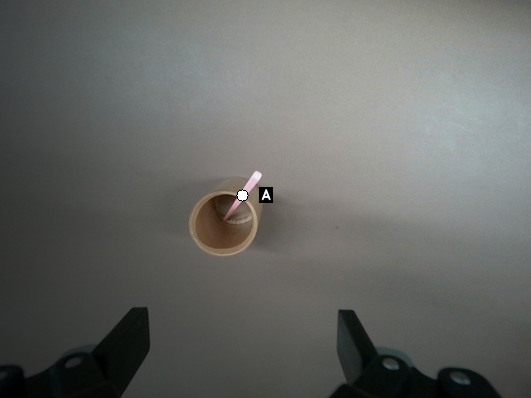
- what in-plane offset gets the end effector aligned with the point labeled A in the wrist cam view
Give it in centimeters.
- Left: 1.5 centimeters; up: 4.2 centimeters
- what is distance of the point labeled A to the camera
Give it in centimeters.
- 36.1 centimeters
